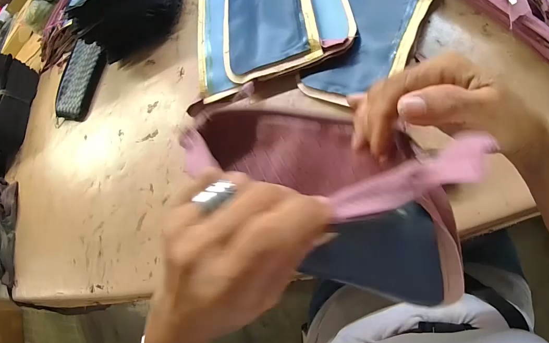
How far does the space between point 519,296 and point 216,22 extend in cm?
57.0

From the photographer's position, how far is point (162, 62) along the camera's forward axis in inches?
18.33

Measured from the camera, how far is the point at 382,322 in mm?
301

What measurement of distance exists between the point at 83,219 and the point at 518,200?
60.3 cm

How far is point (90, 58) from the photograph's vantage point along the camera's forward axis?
1.707ft

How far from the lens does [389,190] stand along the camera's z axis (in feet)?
0.44

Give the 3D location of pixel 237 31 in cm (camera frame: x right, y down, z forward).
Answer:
(-5.6, -18.2, 39.7)

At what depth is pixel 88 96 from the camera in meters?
0.51

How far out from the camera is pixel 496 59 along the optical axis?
281mm

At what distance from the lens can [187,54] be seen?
0.45 metres

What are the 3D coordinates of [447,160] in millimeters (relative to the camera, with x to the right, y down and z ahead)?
(75, -5, 126)

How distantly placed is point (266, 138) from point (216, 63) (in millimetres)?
213

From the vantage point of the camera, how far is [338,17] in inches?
14.08

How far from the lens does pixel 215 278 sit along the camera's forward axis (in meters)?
0.12

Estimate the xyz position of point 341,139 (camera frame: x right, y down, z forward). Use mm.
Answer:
(45, -22, 216)
